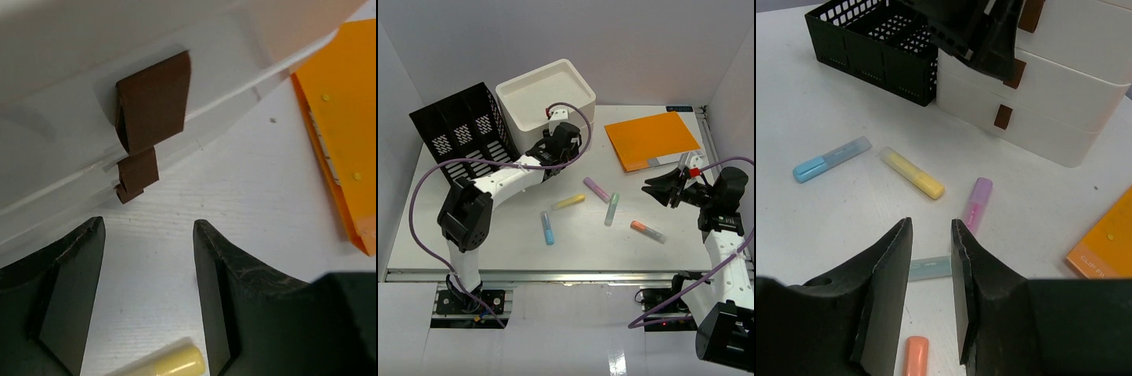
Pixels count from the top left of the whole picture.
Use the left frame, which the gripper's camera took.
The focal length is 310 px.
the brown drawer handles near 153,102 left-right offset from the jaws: 0.3 cm to the right
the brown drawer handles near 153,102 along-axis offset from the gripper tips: 0.8 cm
